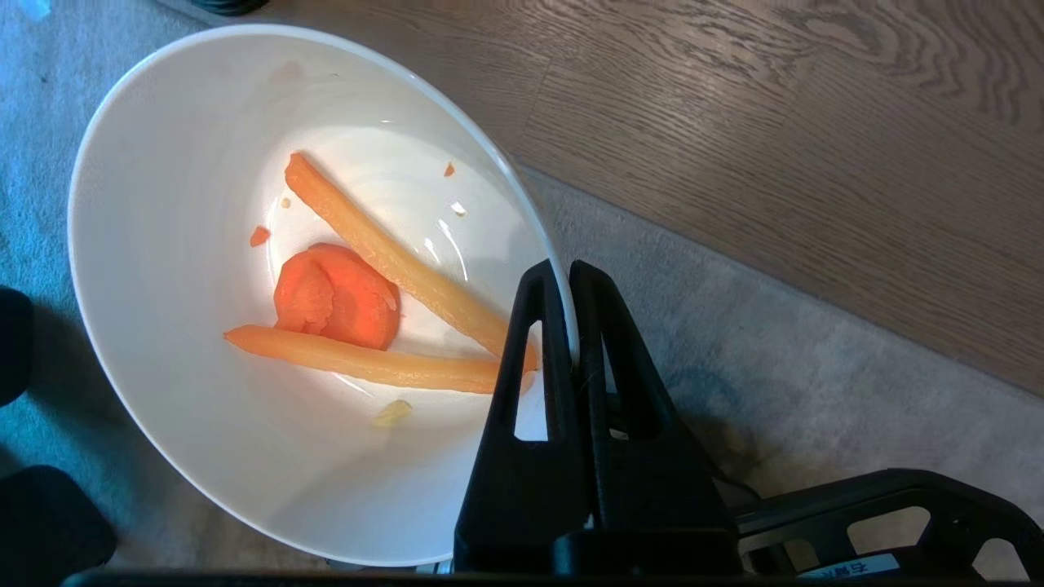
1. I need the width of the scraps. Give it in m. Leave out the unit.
0.035
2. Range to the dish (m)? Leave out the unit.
0.142
